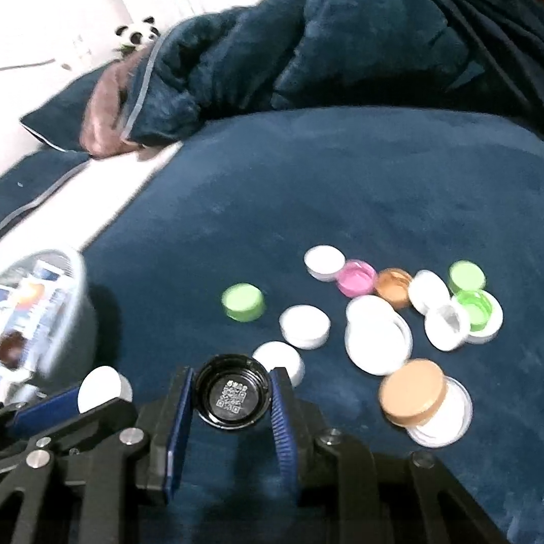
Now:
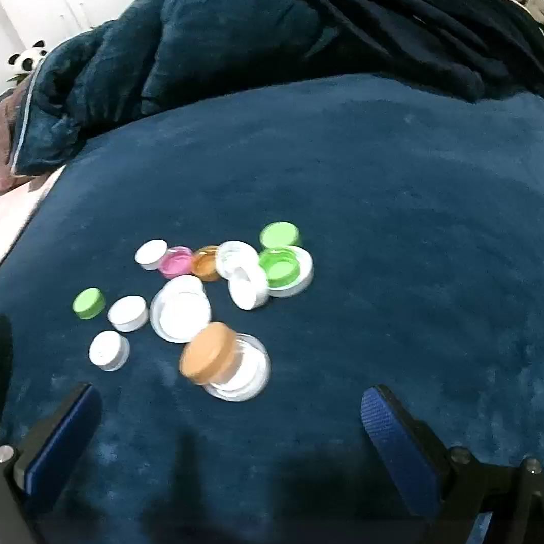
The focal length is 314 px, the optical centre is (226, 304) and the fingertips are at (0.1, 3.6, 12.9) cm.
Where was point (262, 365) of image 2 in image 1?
[463, 414]
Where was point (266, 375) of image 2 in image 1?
[466, 424]
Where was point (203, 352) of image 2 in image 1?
[417, 393]
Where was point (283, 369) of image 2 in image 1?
[481, 420]
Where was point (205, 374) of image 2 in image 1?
[417, 418]
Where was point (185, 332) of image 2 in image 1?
[380, 364]
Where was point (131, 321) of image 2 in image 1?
[314, 339]
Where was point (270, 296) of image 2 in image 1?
[466, 340]
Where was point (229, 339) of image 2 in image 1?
[444, 384]
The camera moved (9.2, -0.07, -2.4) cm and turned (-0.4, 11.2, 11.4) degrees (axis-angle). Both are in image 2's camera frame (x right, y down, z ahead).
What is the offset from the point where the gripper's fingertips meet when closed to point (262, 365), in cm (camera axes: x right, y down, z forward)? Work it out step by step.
Match in image 1: (463, 414)
Lens distortion: too large to triangulate
Estimated depth ≈ 17.3 cm
Right of the camera ≈ 2.1 cm
Down from the camera ≈ 3.5 cm
From the fingertips = (right, down, depth) − fingertips = (2.1, 3.5, 17.3) − (0.1, 3.6, 12.9) = (2.0, -0.1, 4.4) cm
If I closed now, would that point be between the fingertips? no
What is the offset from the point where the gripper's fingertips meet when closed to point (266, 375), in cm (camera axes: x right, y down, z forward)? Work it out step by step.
Match in image 1: (466, 424)
Lens distortion: too large to triangulate
Estimated depth ≈ 17.4 cm
Right of the camera ≈ 2.3 cm
Down from the camera ≈ 4.1 cm
From the fingertips = (right, down, depth) − fingertips = (2.3, 4.1, 17.4) − (0.1, 3.6, 12.9) = (2.2, 0.5, 4.5) cm
If I closed now, would that point be between the fingertips? no
